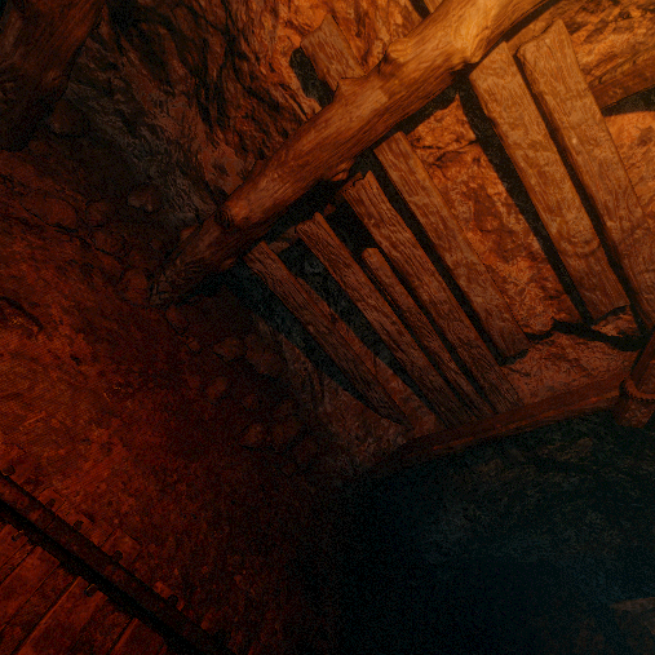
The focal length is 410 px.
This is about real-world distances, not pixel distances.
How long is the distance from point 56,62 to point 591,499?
6179 mm

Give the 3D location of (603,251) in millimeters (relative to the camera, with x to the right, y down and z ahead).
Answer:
(1871, -507, 2736)

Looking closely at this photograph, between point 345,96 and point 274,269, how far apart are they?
1.45 metres

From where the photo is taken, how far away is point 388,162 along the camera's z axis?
2.82 m

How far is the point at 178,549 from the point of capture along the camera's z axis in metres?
2.79

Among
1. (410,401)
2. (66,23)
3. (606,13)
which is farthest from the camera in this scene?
(410,401)

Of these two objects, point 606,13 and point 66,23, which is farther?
point 66,23

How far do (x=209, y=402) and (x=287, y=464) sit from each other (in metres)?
0.95

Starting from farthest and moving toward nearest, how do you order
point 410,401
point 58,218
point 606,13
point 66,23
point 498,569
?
point 498,569 > point 410,401 > point 58,218 > point 66,23 > point 606,13

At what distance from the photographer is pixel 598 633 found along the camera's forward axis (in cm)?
525

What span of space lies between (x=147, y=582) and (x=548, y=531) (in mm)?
4612

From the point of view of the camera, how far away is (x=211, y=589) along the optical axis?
283 centimetres

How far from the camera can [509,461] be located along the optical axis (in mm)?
3910

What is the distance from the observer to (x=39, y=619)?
2107 millimetres

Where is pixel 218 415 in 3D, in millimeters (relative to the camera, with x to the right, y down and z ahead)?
(-935, 775, 3603)

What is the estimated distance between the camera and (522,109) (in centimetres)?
247

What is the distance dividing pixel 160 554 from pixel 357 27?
11.8ft

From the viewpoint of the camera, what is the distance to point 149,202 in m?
3.94

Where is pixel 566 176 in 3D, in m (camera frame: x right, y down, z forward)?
(1.50, -0.94, 2.58)

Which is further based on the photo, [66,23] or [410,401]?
[410,401]

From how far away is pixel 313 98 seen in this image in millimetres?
3018

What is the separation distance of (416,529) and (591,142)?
4.15 m
